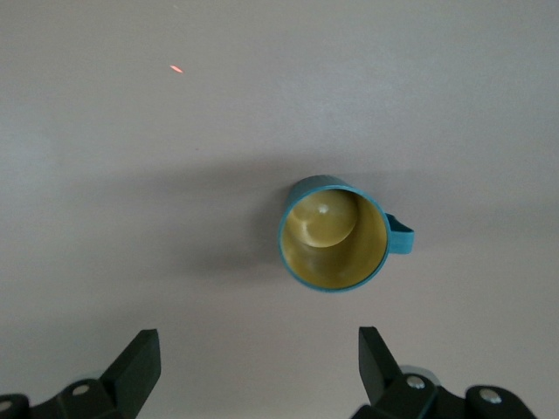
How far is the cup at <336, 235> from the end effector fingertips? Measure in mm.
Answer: 192 mm
